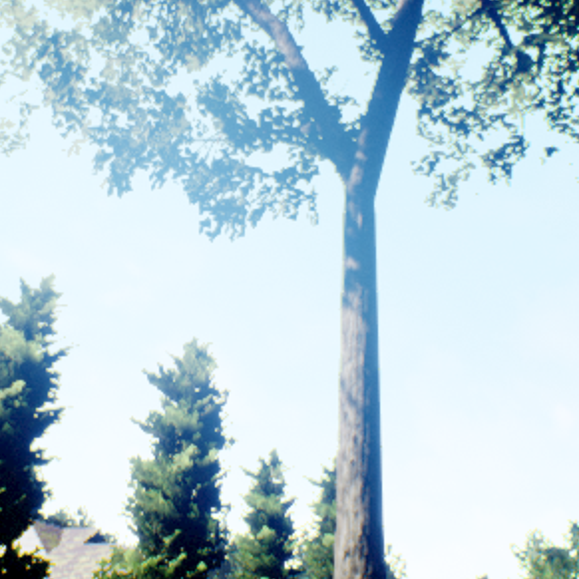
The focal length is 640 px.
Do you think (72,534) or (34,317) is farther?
(72,534)

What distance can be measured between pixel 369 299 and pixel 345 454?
2.14 metres

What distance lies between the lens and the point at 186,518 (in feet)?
86.0

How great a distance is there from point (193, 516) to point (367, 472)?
19.3 meters

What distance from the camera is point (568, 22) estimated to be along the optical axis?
56.6 feet

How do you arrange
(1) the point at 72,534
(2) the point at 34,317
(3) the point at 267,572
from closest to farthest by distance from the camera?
1. (2) the point at 34,317
2. (3) the point at 267,572
3. (1) the point at 72,534

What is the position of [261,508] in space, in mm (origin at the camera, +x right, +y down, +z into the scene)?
(-1750, 10503, 33193)

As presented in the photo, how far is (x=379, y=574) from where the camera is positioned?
8049 millimetres

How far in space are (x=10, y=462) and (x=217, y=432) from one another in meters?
11.2

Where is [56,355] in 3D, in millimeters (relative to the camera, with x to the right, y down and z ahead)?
(-8363, 2325, 21982)

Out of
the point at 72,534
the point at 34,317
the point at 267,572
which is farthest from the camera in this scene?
the point at 72,534

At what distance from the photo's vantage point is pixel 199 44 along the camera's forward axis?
11.4 meters

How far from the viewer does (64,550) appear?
166ft

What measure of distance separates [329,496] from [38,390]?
947 inches

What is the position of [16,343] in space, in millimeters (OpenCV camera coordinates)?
(-9058, 1786, 20107)

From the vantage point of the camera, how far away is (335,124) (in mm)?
10815

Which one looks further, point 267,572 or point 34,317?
point 267,572

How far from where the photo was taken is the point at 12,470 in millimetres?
18693

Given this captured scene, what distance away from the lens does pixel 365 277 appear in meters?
9.52

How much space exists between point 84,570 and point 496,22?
46.0m

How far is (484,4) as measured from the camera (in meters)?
13.2

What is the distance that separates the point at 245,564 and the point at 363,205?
26.8 m

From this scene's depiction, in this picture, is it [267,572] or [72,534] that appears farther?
[72,534]
